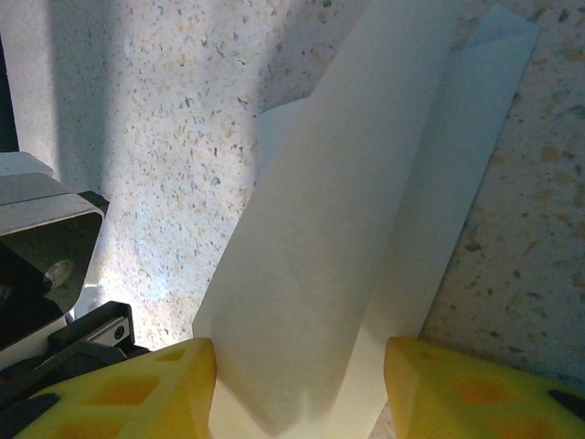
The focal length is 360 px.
Q: How much greater is the camera distance to the spot at (102, 137) than to the spot at (446, 75)? Write numbers in words.
A: seventeen centimetres
Q: The spot at (452, 57) and the spot at (381, 420): how much farther off is the second one? Write numbers in words.
A: three centimetres
Q: Given the spot at (460, 194) and the spot at (146, 196), return the one farther from the camera.
A: the spot at (146, 196)
Q: How long would a straight line from the spot at (26, 81) to the spot at (146, 196) be? Write numbers in words.
A: thirty-four centimetres
Q: In this picture, how far from the camera is the spot at (26, 81)? Write numbers in words.
A: forty-one centimetres
Q: Tell me the distance between the spot at (381, 420) and the spot at (102, 137). Write numbers in words.
A: twenty-four centimetres
